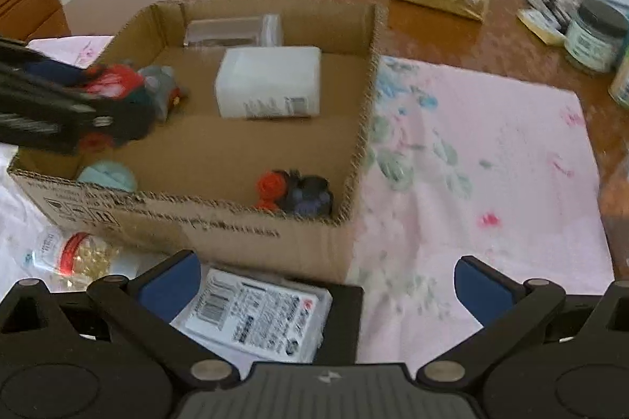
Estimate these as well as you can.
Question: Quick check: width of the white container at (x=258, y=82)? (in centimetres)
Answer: 8 centimetres

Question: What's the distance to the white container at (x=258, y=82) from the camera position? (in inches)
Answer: 12 inches

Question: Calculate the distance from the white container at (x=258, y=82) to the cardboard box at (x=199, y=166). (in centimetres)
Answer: 8 centimetres

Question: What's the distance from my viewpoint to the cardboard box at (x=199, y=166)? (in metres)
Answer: 0.30 metres

